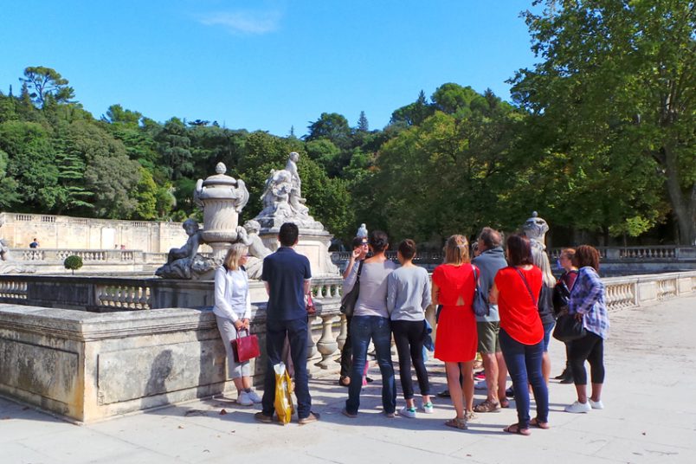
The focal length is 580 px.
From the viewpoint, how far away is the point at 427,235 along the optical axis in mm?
38125

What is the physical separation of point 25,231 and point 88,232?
475cm

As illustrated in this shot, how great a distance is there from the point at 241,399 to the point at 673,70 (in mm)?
27466

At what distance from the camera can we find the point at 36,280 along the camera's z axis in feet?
48.8

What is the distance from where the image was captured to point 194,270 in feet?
39.0

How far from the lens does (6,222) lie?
148 ft

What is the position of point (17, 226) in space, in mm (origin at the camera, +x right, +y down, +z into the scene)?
(-25944, -442, 45594)

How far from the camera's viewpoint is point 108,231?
165ft

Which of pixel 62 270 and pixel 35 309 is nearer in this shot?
pixel 35 309

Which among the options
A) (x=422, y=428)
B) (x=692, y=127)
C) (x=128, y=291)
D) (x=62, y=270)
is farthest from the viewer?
(x=62, y=270)

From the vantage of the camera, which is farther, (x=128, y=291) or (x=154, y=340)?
(x=128, y=291)

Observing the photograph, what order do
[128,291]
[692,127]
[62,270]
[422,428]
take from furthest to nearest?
[62,270], [692,127], [128,291], [422,428]

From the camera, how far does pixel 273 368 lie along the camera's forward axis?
5199 mm

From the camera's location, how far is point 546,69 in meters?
30.7

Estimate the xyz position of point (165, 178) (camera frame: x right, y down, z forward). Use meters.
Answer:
(-21.19, -6.19, 67.50)

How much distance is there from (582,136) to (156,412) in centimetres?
2744

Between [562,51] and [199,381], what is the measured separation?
28.6 m

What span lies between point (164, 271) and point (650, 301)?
43.0 ft

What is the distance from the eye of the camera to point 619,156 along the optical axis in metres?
26.6

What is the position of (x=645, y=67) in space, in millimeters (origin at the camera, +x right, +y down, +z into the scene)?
(13177, -7269, 25719)

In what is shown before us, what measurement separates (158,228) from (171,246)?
6.51 feet

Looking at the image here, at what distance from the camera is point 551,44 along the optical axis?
30.4 meters

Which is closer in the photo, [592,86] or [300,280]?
[300,280]
